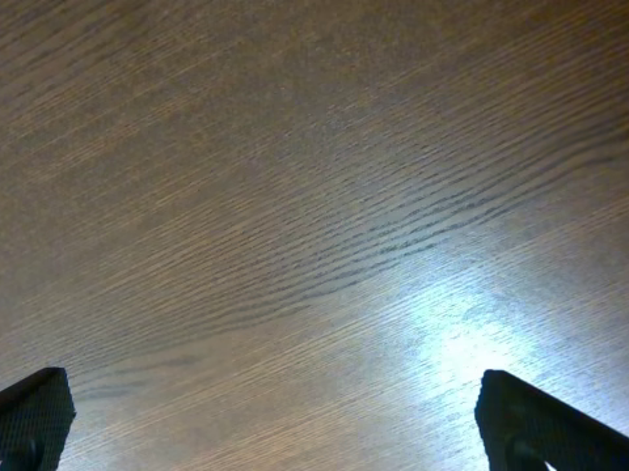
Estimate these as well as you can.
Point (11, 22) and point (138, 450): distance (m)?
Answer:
roughly 0.26 meters
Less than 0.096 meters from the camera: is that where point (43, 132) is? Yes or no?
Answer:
no
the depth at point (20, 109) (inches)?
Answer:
roughly 8 inches
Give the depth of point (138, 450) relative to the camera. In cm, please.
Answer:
roughly 27 centimeters
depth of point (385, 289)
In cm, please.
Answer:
roughly 26 centimeters
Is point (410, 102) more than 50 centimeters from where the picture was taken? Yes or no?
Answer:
no
